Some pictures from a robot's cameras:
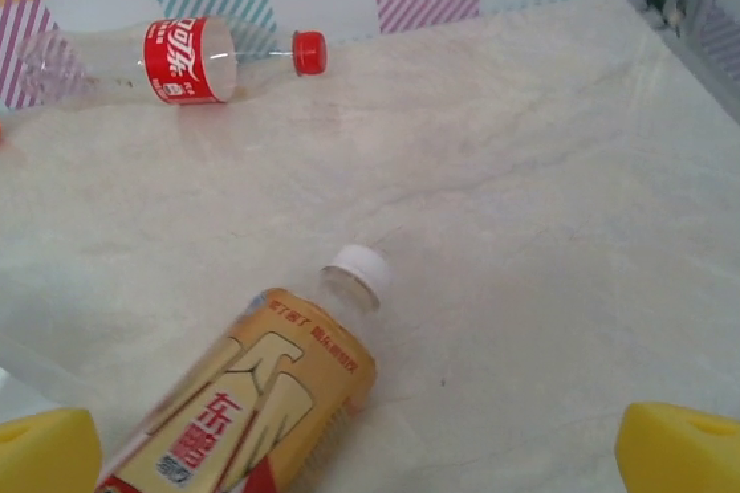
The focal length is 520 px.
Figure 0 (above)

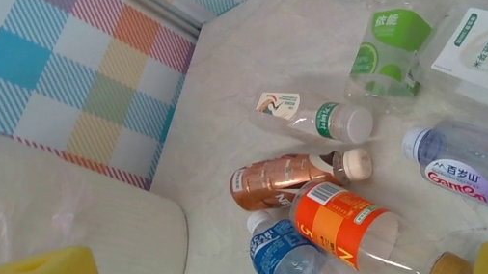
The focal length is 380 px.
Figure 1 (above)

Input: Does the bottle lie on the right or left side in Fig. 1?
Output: right
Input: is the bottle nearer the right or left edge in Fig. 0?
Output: left
